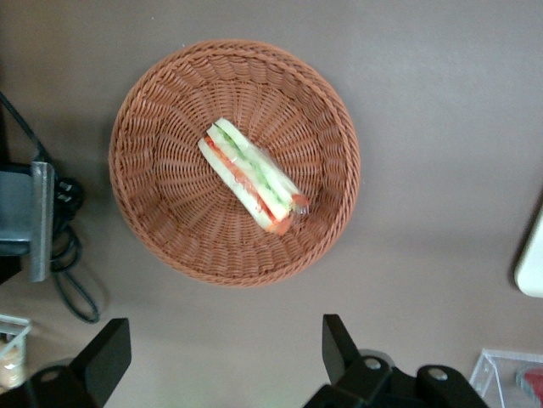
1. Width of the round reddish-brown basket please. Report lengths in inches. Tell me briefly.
Around 11.3 inches, I'd say.
